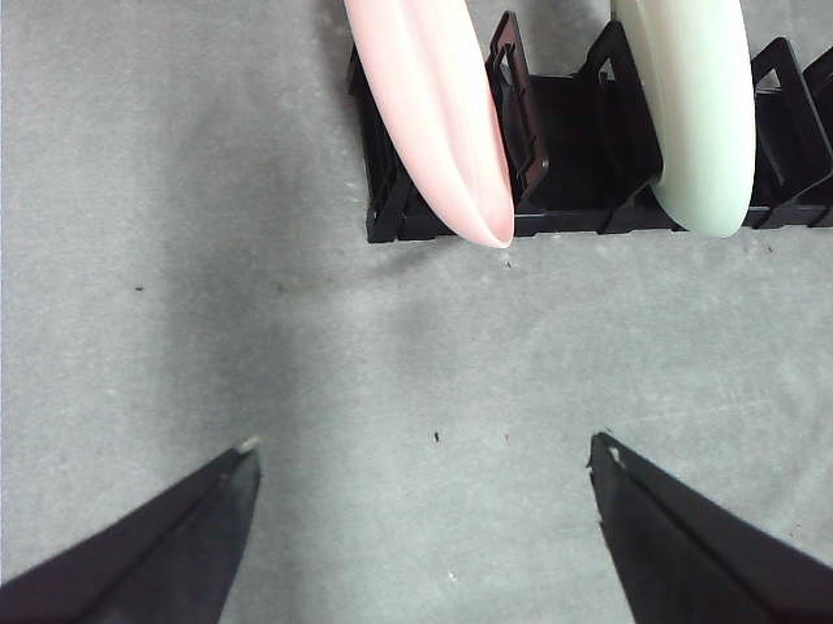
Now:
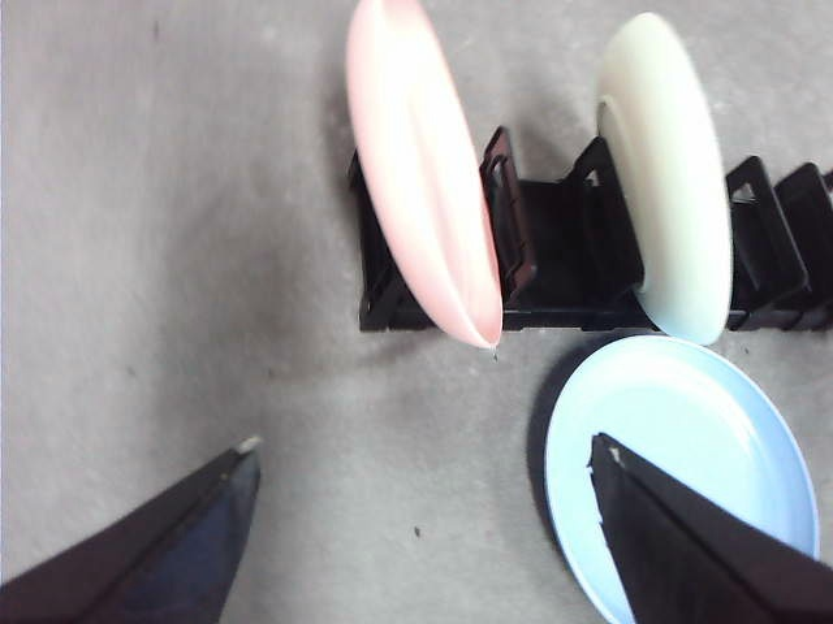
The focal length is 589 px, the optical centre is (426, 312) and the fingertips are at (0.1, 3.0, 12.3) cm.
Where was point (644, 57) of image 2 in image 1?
out of view
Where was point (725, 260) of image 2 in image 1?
[748, 152]
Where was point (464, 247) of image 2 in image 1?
[472, 149]
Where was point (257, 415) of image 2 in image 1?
[268, 329]
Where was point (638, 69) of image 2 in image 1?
out of view
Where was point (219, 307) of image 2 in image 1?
[222, 222]
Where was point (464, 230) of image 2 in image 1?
[471, 131]
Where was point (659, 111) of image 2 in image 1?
out of view
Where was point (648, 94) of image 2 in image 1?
out of view
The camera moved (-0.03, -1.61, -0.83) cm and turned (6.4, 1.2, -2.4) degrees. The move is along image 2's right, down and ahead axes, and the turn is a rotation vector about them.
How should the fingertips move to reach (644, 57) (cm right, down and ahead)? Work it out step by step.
Same point in image 1: out of view, so can't triangulate
Estimated depth ≈ 30.4 cm
Right of the camera = (x - centre x) * depth / focal length = (644 - 426) * 30.4 / 589 = 11.3 cm
Down from the camera = (y - centre y) * depth / focal length = (57 - 312) * 30.4 / 589 = -13.2 cm
From the fingertips = (right, down, depth) - fingertips = (11.3, -13.2, 30.4) - (0.1, 3.0, 12.3) = (11.2, -16.2, 18.1) cm
Between the fingers? no
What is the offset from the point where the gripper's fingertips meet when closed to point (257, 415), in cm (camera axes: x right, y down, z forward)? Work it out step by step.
Same point in image 1: (268, 329)
Lens distortion: small
Corrected for the turn = (268, 329) rotated by (-6.4, -1.2, 2.4) degrees = (251, 389)
Parallax in y = 389 - 415 = -26 px
Pixels from centre = 389 - 312 = 77 px
Depth = (focal length * move down - pixels from centre * move ahead) / parallax = (589 * (-1.61) - 77 * (-0.83)) / (-26) = (-948.29 - (-63.91)) / (-26) = -884.38 / (-26) = 34.0 cm
Right of the camera = (x - centre x) * depth / focal length = (257 - 426) * 34.0 / 589 = -9.8 cm
Down from the camera = (y - centre y) * depth / focal length = (415 - 312) * 34.0 / 589 = 5.9 cm
From the fingertips = (right, down, depth) - fingertips = (-9.8, 5.9, 34.0) - (0.1, 3.0, 12.3) = (-9.9, 2.9, 21.7) cm
Between the fingers? no
